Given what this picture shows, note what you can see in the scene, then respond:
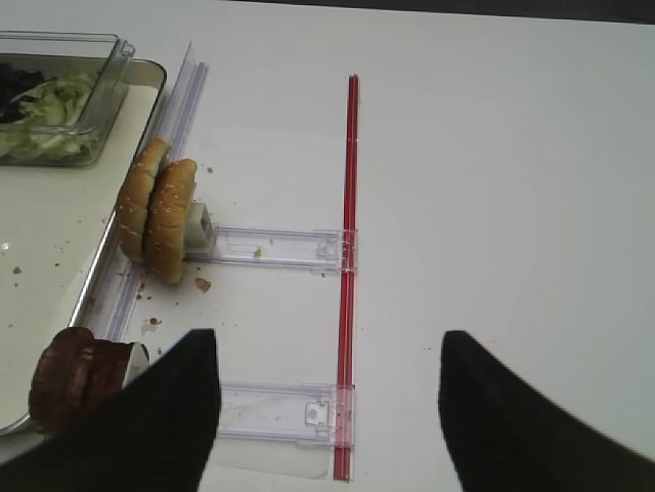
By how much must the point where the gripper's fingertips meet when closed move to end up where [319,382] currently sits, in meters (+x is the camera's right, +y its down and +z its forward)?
(-0.007, 0.071, 0.221)

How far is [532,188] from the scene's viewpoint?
45.4cm

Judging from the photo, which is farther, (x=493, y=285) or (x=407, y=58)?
(x=407, y=58)

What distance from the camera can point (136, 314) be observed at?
1.200 feet

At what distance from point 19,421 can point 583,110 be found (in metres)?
0.552

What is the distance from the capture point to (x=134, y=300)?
373 millimetres

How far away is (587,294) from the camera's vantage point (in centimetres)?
39.0

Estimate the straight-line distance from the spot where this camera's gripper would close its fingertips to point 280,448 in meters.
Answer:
0.224

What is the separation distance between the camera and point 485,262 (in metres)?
0.404

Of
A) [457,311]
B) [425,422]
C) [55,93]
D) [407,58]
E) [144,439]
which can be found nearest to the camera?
[144,439]

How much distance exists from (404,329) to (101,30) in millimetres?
482

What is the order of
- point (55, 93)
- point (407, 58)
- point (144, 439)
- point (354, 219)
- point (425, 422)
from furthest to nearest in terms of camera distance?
1. point (407, 58)
2. point (55, 93)
3. point (354, 219)
4. point (425, 422)
5. point (144, 439)

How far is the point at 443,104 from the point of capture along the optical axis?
0.519 meters

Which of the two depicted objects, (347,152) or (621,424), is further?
(347,152)

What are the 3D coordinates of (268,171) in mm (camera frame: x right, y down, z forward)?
(-56, -54, 455)

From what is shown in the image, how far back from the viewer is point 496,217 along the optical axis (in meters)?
0.432

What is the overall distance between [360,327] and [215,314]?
0.352 feet

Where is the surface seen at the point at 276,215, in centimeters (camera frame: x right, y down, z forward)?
(-4.5, -1.3, 42.4)

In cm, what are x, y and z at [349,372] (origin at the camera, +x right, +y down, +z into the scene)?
(1.3, 9.8, 34.6)

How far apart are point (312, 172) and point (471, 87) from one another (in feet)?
0.691

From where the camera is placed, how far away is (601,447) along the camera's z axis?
0.235 ft

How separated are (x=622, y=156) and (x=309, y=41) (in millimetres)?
350

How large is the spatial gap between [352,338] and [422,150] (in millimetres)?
207

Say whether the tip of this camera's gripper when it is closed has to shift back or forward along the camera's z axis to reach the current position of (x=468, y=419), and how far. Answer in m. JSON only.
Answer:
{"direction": "back", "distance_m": 0.021}

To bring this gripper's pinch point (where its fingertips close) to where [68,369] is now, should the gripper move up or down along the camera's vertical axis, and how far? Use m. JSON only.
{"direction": "down", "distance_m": 0.043}

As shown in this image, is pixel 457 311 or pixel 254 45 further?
pixel 254 45

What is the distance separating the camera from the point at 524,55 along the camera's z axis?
1.882 feet
